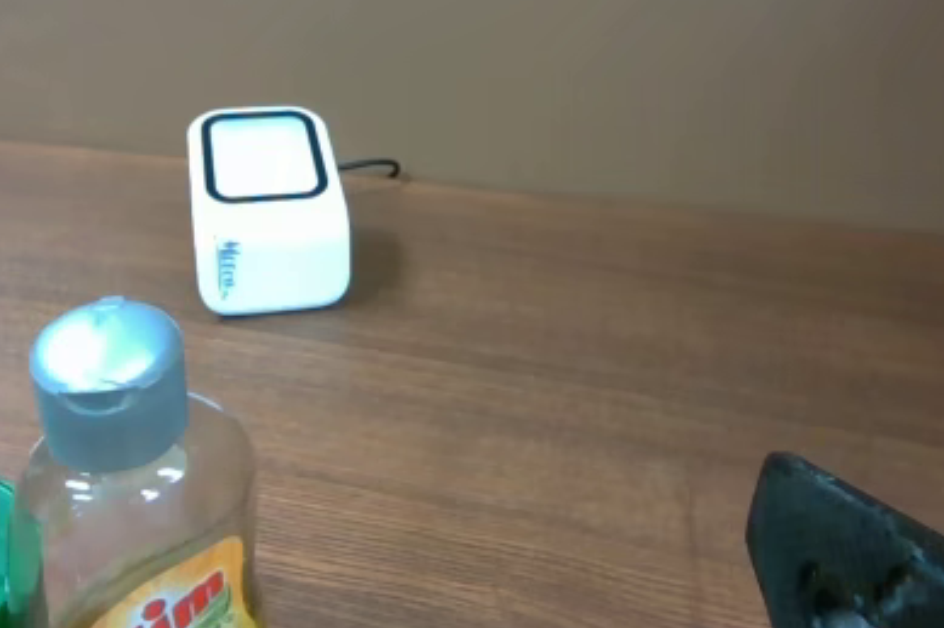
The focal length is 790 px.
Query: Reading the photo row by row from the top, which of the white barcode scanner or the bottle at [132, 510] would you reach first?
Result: the white barcode scanner
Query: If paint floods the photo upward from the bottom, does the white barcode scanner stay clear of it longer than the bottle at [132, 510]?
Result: yes
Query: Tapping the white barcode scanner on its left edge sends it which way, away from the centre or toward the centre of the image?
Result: toward the centre
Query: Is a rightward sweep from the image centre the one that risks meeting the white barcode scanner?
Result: no
